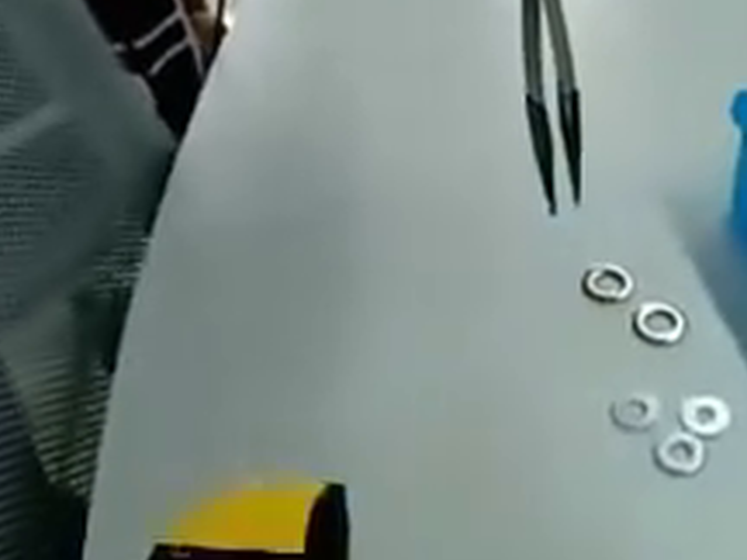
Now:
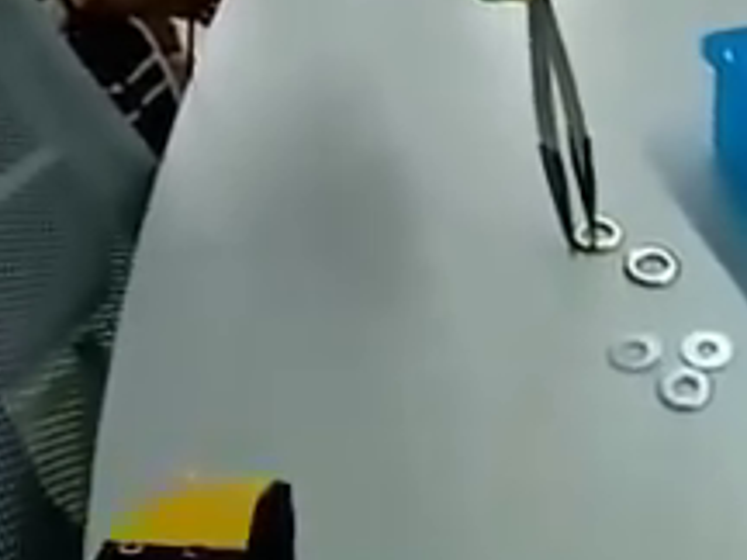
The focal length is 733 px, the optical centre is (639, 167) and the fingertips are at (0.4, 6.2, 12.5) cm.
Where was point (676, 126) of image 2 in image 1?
[696, 181]
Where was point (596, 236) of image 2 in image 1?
[608, 286]
